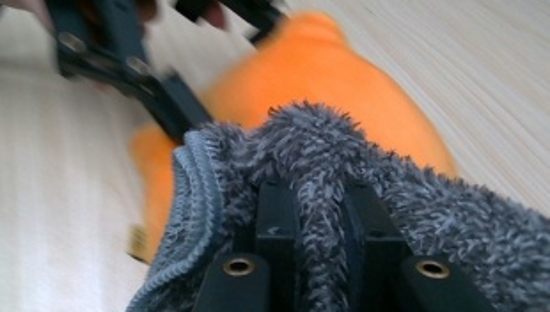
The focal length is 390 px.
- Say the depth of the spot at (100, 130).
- 9.9 in
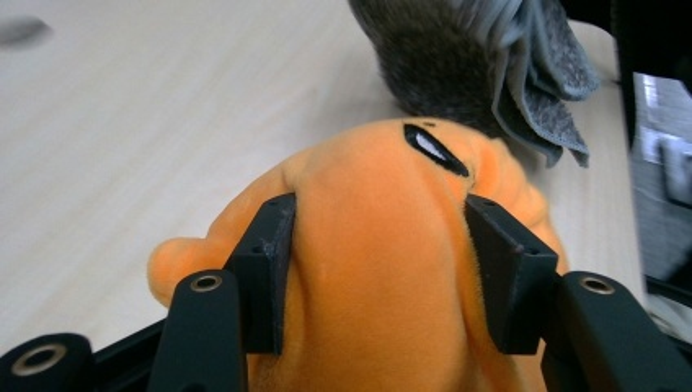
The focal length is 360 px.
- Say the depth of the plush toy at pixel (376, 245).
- 3.6 in
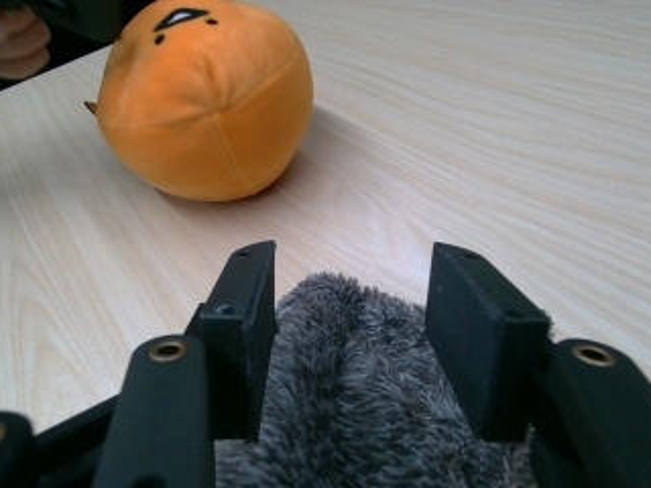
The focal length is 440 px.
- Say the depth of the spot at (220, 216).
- 10.7 in
